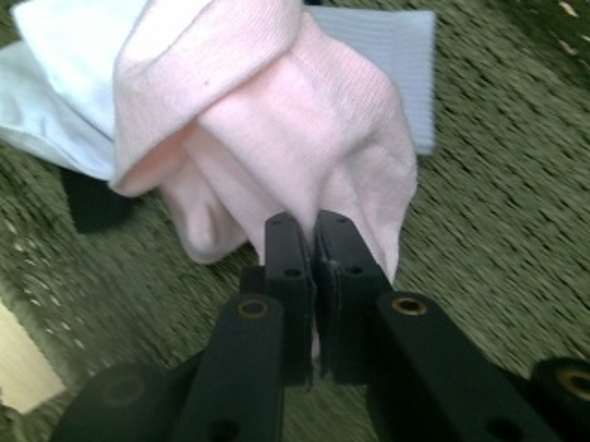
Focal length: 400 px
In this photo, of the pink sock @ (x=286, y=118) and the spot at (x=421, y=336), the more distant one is the pink sock @ (x=286, y=118).
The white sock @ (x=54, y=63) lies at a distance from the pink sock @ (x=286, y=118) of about 0.13 metres.
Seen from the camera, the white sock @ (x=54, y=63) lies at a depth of 0.17 metres.
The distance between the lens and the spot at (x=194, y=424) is 0.05 metres.
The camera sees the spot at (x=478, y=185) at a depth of 0.20 metres.
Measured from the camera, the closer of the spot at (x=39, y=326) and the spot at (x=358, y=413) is the spot at (x=39, y=326).
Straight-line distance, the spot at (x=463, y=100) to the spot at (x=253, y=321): 0.18 metres.
